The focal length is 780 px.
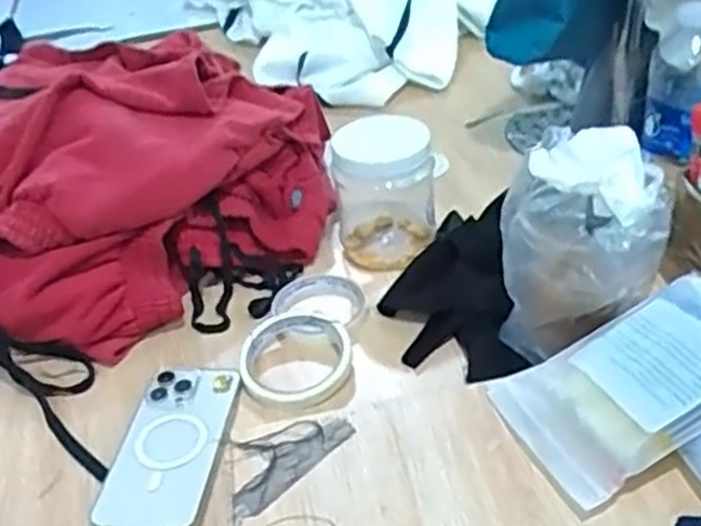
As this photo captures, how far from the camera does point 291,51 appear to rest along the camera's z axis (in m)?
1.201

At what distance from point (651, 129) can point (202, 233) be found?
42.8 cm

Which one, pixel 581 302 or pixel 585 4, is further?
pixel 585 4

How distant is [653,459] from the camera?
47.9 centimetres

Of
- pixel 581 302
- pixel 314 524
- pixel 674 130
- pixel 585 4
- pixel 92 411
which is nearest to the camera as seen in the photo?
pixel 314 524

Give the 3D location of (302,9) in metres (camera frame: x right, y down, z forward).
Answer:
(-0.075, -0.392, 1.208)

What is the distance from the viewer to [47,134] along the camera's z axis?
725mm

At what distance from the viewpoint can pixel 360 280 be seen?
29.98 inches

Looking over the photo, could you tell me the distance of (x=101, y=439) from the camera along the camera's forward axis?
61.9 cm

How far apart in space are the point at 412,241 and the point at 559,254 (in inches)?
10.08

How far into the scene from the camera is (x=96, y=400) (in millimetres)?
659

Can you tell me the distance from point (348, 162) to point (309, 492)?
1.015 feet

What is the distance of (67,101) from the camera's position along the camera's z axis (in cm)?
74.1

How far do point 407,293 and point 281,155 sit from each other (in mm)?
202

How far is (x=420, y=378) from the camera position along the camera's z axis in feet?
2.142

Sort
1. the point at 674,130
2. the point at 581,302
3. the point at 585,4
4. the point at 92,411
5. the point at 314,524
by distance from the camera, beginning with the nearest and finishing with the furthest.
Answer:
the point at 314,524
the point at 581,302
the point at 92,411
the point at 674,130
the point at 585,4

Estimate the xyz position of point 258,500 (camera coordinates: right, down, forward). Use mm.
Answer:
(-61, 156, 512)

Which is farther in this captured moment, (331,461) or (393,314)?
(393,314)

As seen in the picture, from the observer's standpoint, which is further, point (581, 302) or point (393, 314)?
point (393, 314)

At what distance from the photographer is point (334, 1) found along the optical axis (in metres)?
1.159

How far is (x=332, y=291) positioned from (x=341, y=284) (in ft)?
0.036

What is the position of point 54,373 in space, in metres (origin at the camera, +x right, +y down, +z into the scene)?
(-0.264, 0.099, 0.691)

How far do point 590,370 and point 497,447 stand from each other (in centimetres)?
8.3
